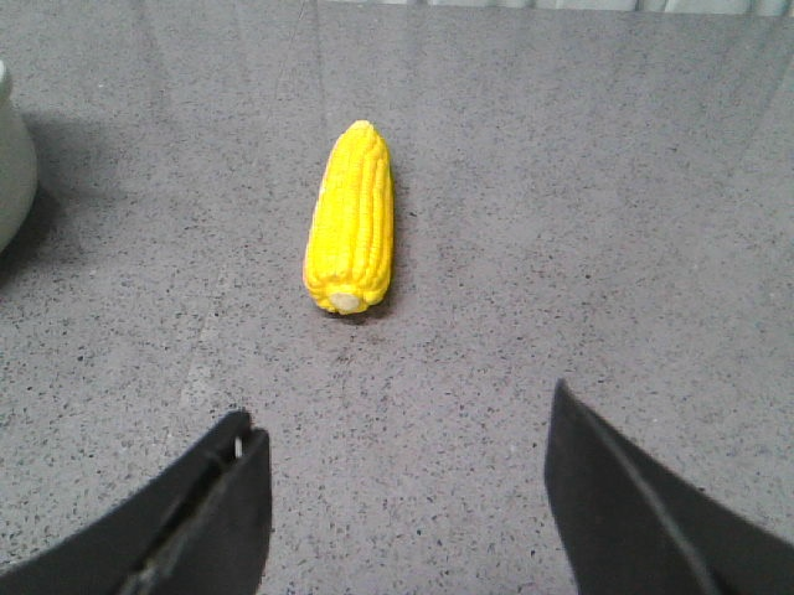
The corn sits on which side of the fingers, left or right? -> left
